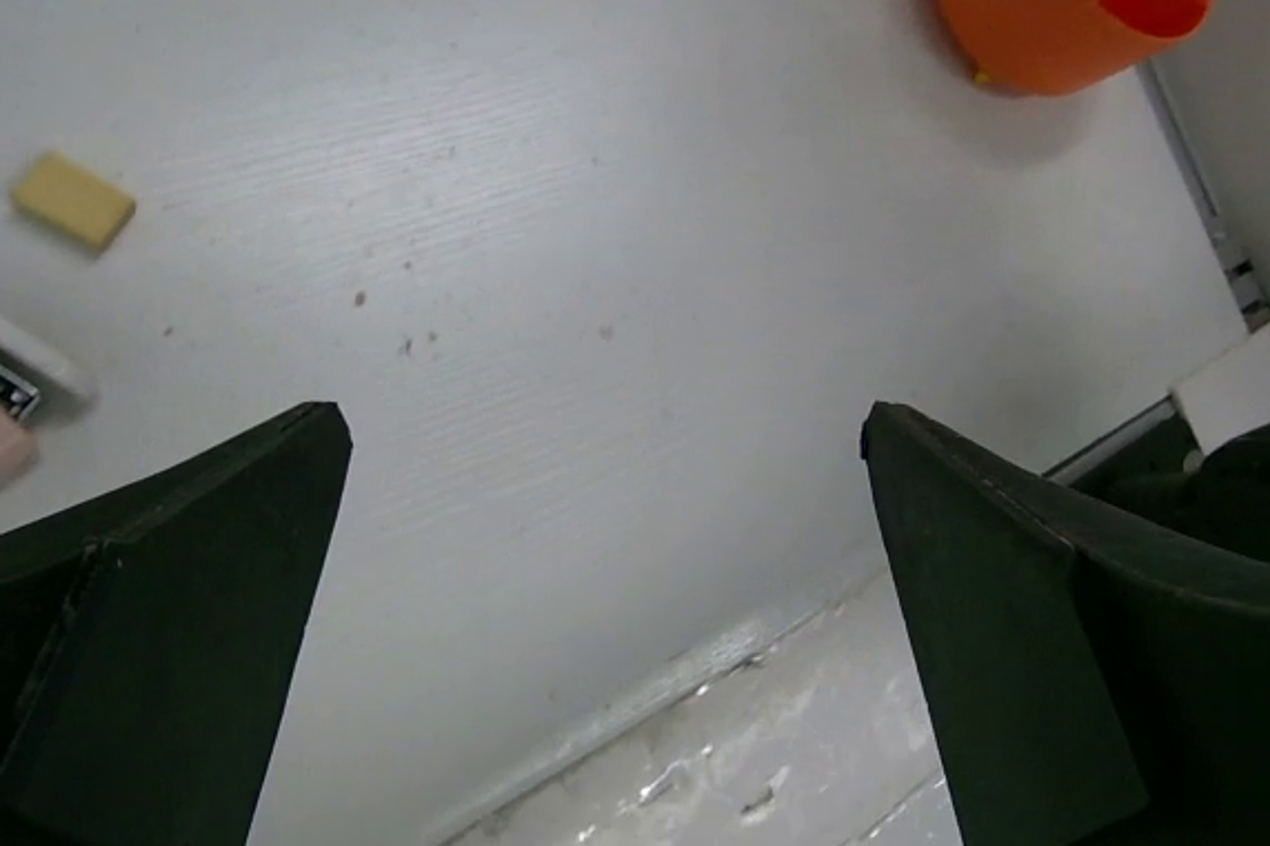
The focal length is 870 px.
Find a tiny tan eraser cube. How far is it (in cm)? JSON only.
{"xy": [58, 192], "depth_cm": 30.3}
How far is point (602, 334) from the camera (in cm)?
39.2
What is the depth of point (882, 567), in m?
0.43
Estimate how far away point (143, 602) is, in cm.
9.0
